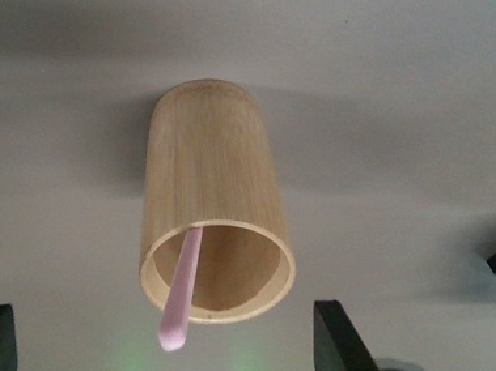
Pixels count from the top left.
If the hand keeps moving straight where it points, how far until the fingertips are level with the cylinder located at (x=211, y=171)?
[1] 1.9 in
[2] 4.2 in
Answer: [2]
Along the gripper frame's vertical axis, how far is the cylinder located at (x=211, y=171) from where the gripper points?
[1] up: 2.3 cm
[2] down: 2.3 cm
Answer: [1]
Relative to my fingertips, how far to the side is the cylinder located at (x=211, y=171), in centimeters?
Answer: Right: 1.7 cm.
